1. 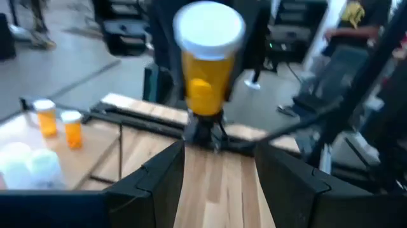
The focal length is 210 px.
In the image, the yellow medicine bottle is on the left.
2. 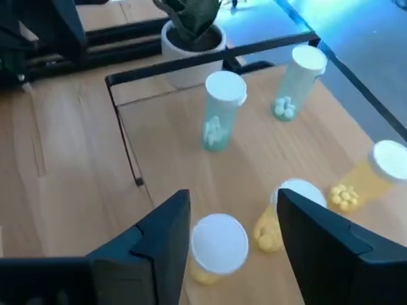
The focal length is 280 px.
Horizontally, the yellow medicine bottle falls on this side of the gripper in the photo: right
